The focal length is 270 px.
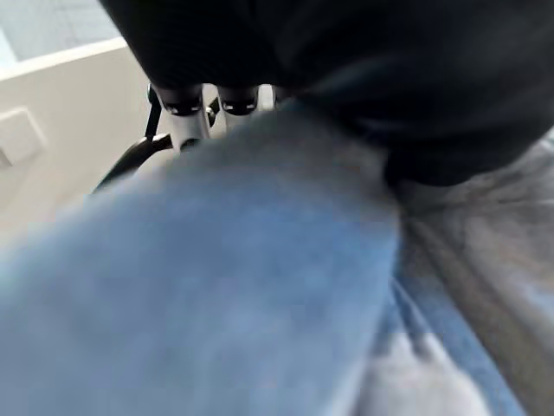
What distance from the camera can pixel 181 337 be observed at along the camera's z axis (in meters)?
0.059

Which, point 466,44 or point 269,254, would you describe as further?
point 269,254

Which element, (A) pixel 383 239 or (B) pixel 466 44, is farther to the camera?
(A) pixel 383 239

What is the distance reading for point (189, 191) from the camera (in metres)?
0.069

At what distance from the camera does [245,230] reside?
6.9 cm

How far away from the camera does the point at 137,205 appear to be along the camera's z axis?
66mm

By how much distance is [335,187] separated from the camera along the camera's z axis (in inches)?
3.21

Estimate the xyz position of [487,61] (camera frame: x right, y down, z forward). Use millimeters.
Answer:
(38, -30, 50)

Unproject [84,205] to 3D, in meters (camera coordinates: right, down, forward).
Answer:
(-0.051, -0.005, 0.070)

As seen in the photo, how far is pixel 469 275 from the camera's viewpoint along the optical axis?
81mm

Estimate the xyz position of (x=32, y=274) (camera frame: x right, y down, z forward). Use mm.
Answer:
(-60, 12, 65)

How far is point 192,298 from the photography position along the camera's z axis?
6.2 centimetres

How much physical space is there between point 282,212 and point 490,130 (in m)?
0.053

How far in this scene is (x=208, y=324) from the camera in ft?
0.198

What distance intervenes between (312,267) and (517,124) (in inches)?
2.28

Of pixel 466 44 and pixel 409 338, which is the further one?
pixel 409 338

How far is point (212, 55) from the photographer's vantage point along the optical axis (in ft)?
0.231

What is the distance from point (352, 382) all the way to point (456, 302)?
40mm

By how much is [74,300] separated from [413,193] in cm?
9.9

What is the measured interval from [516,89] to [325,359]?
69 mm

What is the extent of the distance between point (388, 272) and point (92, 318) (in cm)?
7.4
